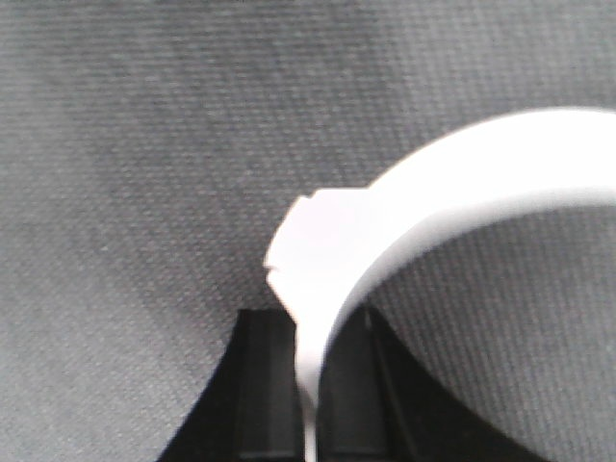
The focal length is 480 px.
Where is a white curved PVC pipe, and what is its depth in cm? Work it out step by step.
Location: (510, 166)
Endpoints: (290, 313), (590, 109)
Span in pixels = √((590 − 290)² + (313 − 109)²) = 363 px
Real span ≈ 7.3 cm
Depth = focal length × real span / span in pixels = 480 × 7.3 / 363 = 9.7 cm
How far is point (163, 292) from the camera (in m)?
0.126
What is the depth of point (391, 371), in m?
0.082
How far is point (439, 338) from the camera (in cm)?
12.9
